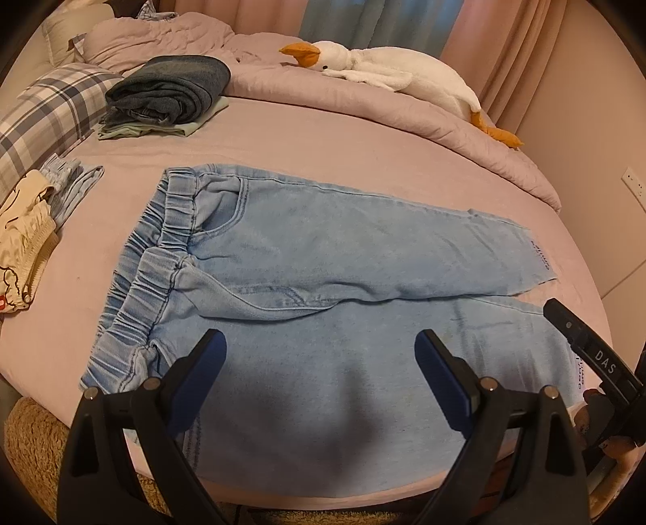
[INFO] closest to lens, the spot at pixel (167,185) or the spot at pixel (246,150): The spot at pixel (167,185)
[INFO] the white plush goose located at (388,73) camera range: 56.6 centimeters
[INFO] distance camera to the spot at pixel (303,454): 13.0 centimeters
